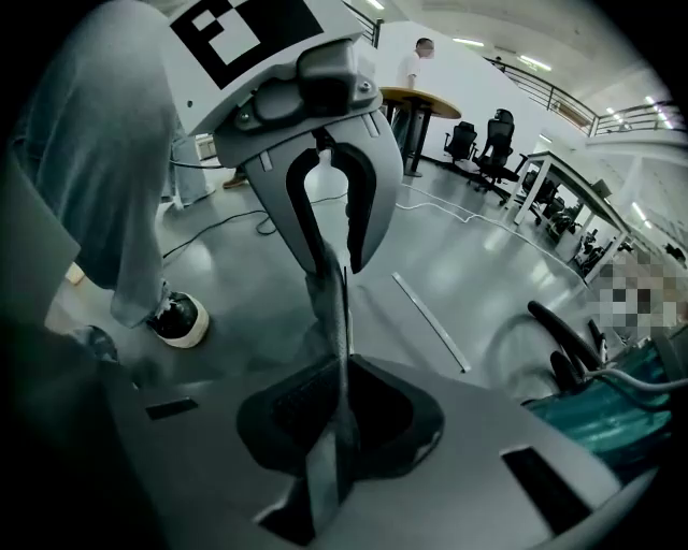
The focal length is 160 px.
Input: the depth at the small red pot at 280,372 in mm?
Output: The camera can't see the small red pot from here.
